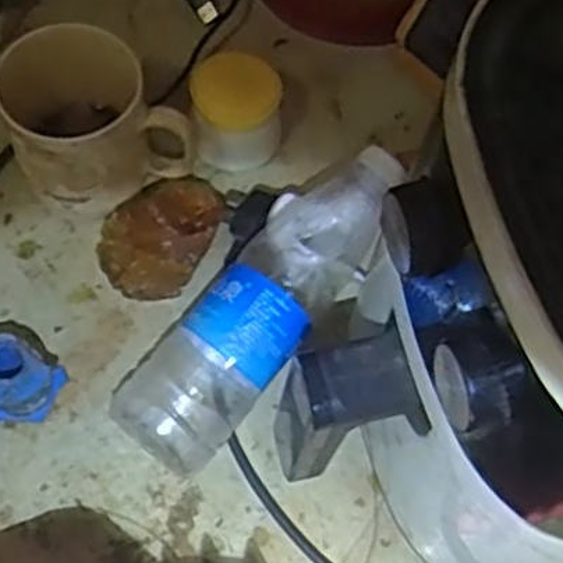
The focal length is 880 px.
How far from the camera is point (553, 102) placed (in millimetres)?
300

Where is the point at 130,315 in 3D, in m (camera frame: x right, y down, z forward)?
(-0.094, 0.021, 0.546)

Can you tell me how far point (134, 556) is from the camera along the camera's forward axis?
1.594ft

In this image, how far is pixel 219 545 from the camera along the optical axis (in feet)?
1.613

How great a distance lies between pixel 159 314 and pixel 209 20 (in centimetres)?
23.6

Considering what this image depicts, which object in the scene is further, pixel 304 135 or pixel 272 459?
pixel 304 135

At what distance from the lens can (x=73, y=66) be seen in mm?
528

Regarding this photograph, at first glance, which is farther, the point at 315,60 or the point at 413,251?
the point at 315,60

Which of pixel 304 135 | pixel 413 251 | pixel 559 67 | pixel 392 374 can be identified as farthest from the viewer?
pixel 304 135

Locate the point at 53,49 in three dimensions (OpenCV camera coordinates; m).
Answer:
(-0.133, -0.136, 0.518)

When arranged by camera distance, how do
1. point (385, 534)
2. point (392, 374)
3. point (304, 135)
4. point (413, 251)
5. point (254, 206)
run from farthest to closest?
point (304, 135)
point (254, 206)
point (385, 534)
point (392, 374)
point (413, 251)

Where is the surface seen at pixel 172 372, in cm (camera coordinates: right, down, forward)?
(-5.9, 4.9, 47.4)

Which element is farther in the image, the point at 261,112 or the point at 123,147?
the point at 261,112

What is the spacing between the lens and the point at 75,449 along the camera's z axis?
50.9 centimetres

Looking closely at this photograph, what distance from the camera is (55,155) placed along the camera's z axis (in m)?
0.491

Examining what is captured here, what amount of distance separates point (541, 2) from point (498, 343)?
0.402 feet

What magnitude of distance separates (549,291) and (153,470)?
299 mm

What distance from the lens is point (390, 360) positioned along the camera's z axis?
0.392 m

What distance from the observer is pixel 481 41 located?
1.015 ft

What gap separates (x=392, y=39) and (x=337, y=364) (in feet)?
1.089

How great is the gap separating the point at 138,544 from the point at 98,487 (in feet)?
0.133

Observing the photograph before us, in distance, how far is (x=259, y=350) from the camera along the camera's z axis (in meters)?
0.473

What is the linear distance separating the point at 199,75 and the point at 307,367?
257mm
